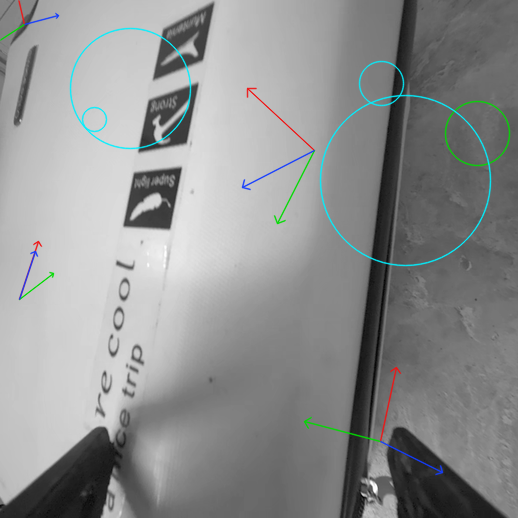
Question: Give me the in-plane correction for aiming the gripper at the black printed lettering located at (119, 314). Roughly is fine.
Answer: 42 millimetres left; 31 millimetres up

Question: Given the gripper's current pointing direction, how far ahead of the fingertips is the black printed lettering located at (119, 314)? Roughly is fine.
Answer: around 25 millimetres

